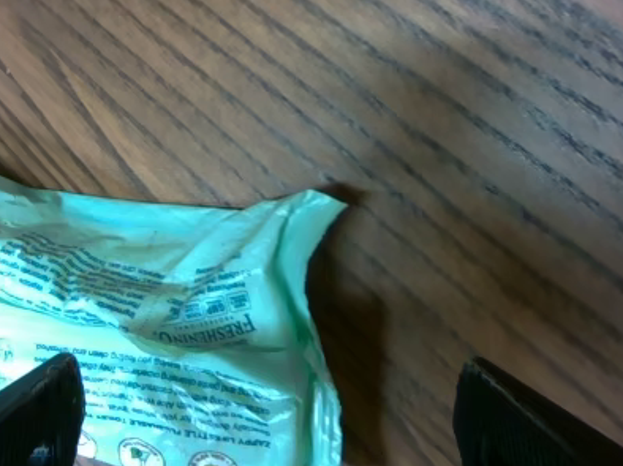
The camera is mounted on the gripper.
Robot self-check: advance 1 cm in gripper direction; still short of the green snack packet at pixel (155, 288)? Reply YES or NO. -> YES
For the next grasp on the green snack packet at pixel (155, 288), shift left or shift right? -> left
